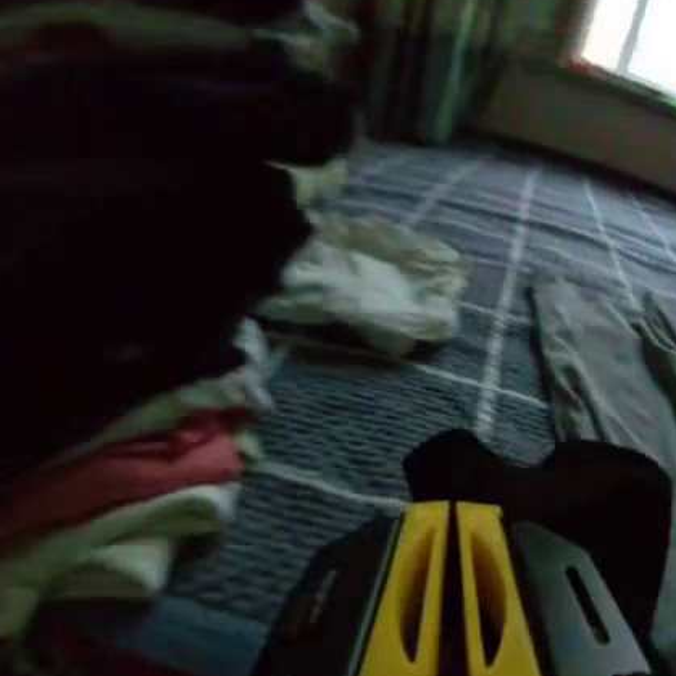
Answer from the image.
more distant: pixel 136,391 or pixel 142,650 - Pixel 136,391
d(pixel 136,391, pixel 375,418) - 0.189m
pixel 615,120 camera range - 1.745m
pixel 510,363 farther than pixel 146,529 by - 0.208m
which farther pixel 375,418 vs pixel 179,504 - Pixel 375,418
